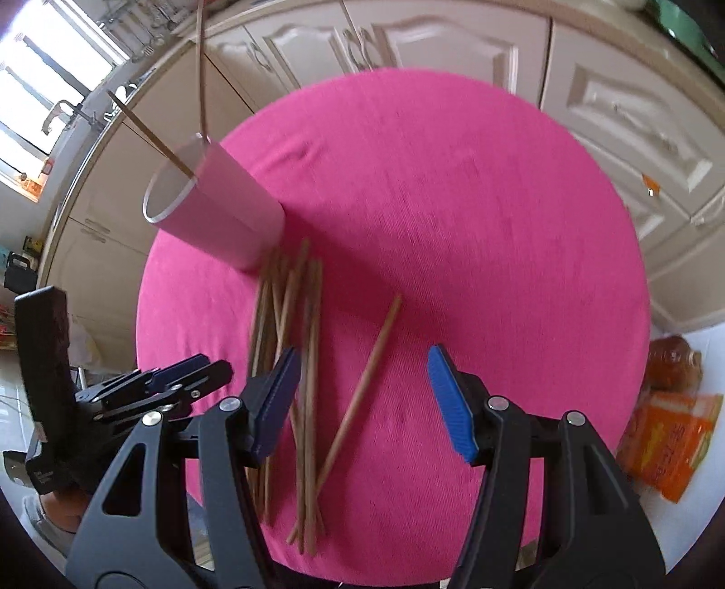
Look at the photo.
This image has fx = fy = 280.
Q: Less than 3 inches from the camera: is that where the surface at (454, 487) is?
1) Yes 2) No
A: 2
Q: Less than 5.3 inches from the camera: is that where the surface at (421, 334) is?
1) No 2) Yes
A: 1
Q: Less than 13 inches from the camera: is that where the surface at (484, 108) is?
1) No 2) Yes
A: 2
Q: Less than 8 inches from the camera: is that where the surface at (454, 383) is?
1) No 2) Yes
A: 2
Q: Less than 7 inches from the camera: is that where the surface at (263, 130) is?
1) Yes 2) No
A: 2
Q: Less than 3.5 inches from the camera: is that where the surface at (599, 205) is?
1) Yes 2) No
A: 2
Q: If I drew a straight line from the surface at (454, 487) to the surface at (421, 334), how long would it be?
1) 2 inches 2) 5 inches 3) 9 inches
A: 2
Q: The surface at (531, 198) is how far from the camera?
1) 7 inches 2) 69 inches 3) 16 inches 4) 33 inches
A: 1
